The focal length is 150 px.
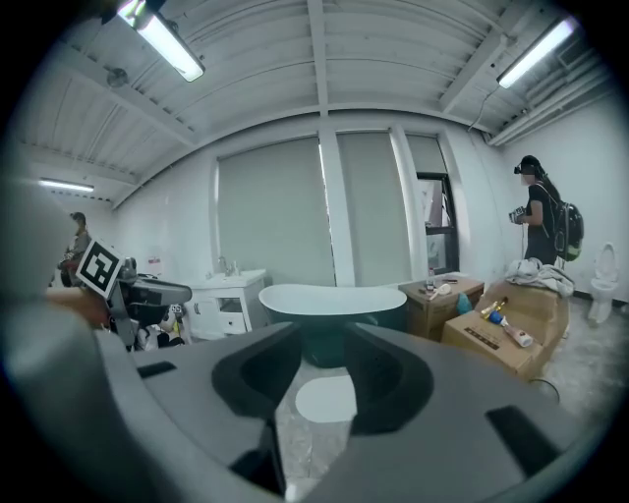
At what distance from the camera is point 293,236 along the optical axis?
1816mm

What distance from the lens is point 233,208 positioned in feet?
6.078

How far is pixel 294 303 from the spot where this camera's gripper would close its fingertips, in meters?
1.507

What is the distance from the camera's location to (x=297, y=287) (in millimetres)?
1613

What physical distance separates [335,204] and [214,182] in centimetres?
180.3

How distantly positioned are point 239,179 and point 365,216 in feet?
5.896

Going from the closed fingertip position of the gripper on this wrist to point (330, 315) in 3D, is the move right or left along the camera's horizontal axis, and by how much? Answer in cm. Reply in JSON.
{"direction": "right", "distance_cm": 8.0}

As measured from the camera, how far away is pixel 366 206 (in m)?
1.762

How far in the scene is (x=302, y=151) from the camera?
1.762 meters

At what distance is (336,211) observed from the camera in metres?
1.648

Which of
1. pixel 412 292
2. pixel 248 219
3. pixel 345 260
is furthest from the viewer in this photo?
pixel 248 219

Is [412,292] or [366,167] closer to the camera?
[412,292]

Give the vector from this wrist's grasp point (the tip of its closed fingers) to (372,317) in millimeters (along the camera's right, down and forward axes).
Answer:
(387, 427, 876)

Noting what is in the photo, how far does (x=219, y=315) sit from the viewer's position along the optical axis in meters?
1.238

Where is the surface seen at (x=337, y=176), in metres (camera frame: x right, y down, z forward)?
(0.208, -0.882, 1.638)

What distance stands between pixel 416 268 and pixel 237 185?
8.651 ft

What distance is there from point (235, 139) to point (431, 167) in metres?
2.839

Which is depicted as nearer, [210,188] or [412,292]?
[412,292]

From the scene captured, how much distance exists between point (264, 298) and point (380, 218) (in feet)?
5.178

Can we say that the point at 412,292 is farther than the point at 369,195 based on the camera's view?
No

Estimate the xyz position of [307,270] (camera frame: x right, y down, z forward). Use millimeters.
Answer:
(-158, 243, 1818)

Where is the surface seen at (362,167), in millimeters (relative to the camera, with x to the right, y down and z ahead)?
(545, -1082, 1737)

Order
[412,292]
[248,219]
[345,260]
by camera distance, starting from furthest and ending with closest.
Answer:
[248,219] > [345,260] > [412,292]

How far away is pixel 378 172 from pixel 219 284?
222.2 centimetres

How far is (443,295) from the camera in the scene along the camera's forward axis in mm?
944

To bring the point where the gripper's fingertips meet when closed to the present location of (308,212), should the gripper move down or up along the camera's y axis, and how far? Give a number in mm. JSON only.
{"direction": "up", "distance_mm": 527}

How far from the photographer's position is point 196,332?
1.281m
